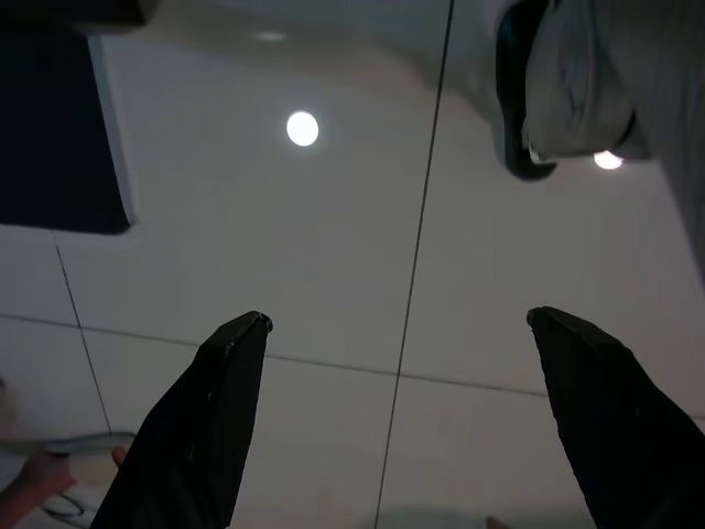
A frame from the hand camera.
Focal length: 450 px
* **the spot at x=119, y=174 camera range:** 63.8 centimeters
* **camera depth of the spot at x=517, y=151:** 55.9 centimeters
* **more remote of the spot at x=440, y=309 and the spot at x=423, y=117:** the spot at x=440, y=309
